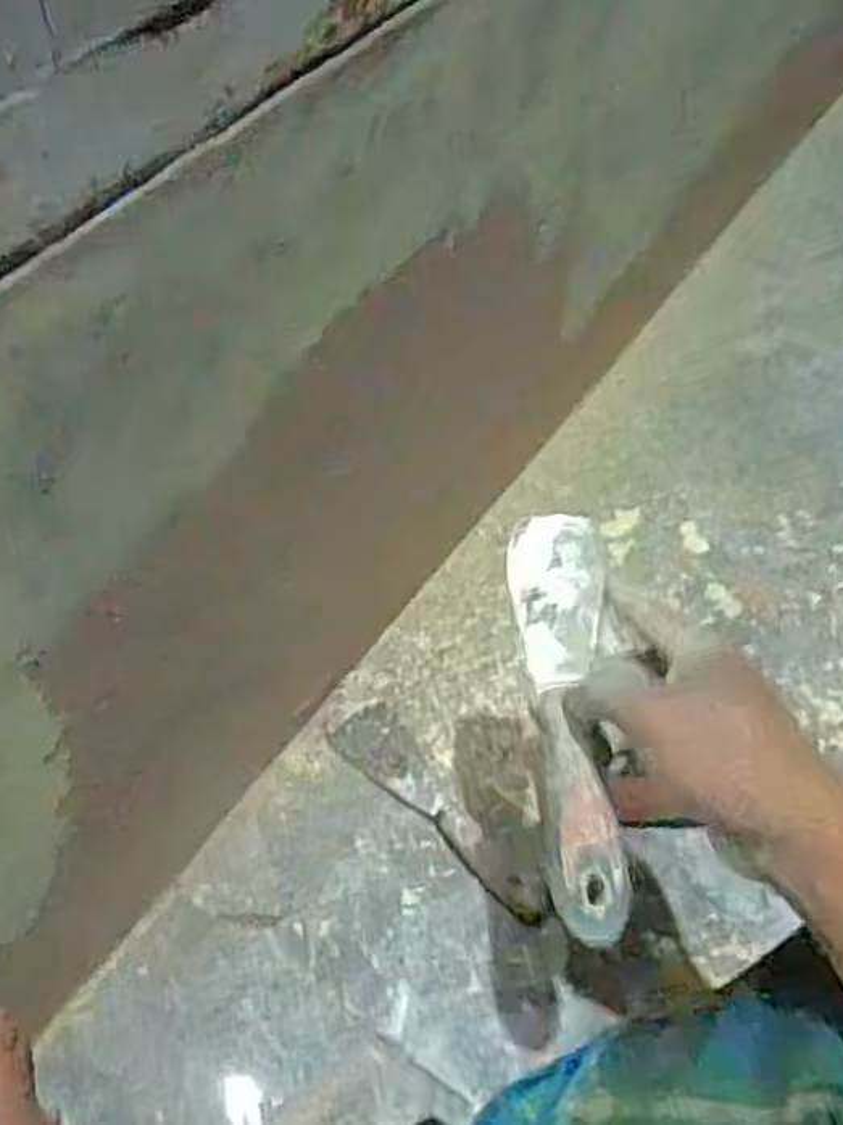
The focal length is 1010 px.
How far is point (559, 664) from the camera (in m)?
0.45
